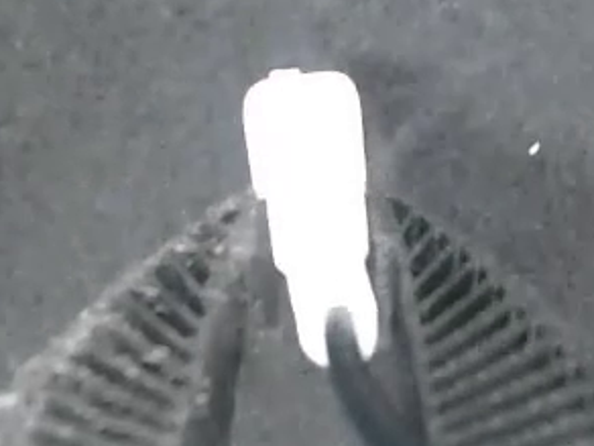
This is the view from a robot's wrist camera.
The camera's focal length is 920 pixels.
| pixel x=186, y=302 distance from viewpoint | 0.107 m |
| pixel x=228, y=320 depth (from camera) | 0.108 m |
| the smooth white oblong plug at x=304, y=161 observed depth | 0.118 m |
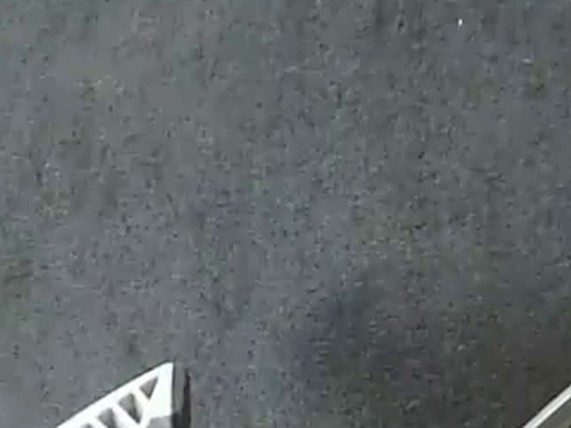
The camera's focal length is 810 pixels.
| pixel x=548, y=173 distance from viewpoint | 0.141 m |
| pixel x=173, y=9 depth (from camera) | 0.160 m |
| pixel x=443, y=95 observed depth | 0.146 m |
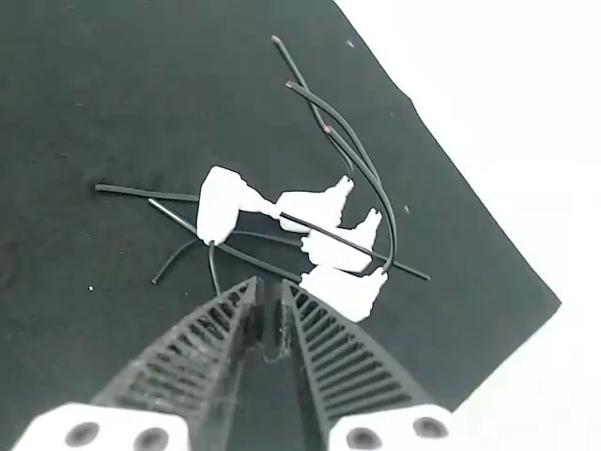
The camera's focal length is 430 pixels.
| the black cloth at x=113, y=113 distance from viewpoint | 0.323 m |
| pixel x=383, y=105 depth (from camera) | 0.500 m |
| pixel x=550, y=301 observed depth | 0.460 m |
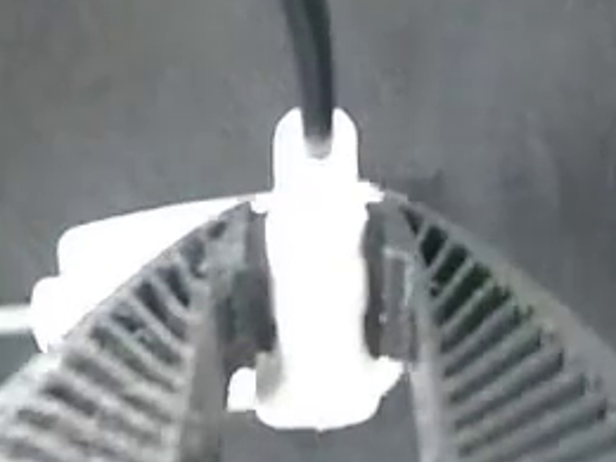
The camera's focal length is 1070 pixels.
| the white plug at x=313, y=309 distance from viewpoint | 0.126 m |
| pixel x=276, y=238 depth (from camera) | 0.126 m |
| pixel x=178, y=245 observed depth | 0.120 m |
